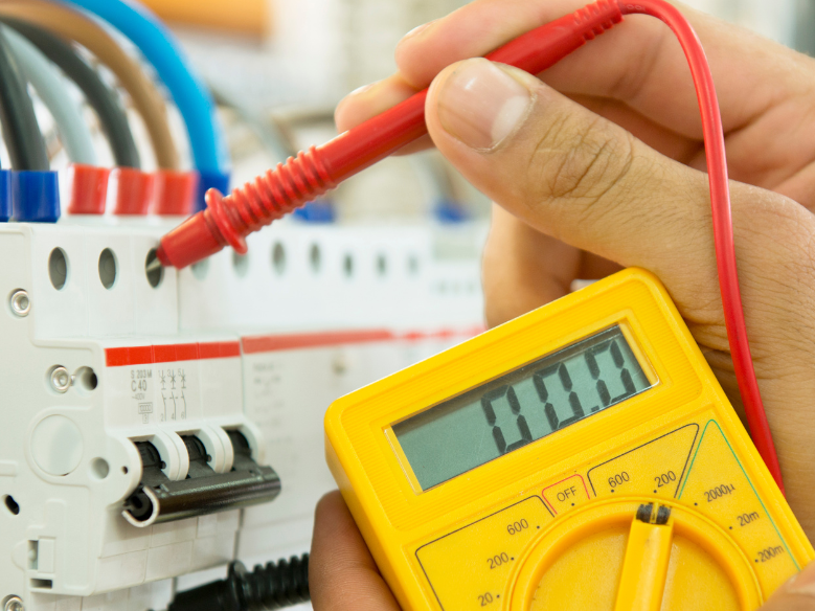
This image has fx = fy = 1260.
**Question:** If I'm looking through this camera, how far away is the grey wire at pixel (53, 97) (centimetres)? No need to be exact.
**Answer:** 27cm

